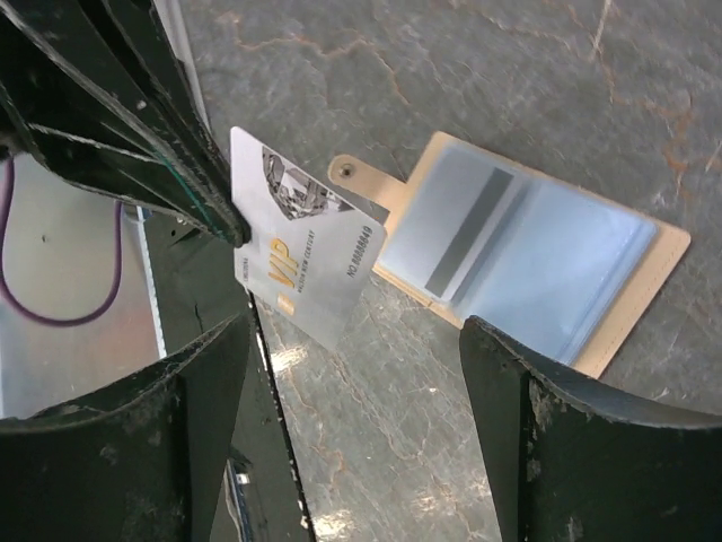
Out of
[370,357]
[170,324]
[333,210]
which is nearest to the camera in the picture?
[333,210]

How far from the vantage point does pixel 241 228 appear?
0.509 ft

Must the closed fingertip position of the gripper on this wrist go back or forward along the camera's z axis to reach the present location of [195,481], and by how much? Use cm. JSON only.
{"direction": "back", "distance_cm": 5.0}

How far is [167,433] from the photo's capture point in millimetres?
85

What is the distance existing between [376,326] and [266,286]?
0.142m

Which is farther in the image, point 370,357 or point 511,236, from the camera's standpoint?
point 370,357

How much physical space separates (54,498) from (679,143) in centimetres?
28.3

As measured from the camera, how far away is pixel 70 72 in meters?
0.123

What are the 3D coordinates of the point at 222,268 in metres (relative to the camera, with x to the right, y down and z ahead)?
(-0.121, -0.004, 0.393)

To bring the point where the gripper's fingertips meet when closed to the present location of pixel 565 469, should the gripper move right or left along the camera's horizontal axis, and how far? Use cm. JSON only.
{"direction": "right", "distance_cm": 3.7}

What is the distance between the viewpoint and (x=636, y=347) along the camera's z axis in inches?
8.86

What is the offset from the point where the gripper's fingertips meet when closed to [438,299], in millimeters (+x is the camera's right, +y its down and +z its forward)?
(52, -1, 129)

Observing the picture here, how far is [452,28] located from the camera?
304mm

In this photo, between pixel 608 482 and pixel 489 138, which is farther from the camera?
pixel 489 138

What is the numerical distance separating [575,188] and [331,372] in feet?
0.658

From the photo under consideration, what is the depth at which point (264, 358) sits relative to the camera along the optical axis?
35.6 cm

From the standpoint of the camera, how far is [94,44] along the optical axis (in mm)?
125

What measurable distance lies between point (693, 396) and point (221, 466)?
0.717ft

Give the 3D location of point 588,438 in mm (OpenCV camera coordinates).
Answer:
(35, 26, 67)

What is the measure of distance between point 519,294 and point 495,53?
0.515 ft

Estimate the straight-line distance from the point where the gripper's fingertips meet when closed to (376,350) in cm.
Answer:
16.0

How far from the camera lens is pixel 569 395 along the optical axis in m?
0.080

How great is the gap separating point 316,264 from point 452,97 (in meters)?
0.204

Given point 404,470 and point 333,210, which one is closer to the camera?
point 333,210

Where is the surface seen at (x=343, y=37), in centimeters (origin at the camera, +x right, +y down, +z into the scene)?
(-1.3, -19.0, 35.6)

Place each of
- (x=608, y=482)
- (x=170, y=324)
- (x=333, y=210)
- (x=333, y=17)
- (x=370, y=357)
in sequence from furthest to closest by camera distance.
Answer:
(x=170, y=324), (x=333, y=17), (x=370, y=357), (x=333, y=210), (x=608, y=482)

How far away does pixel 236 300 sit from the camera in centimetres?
38.0
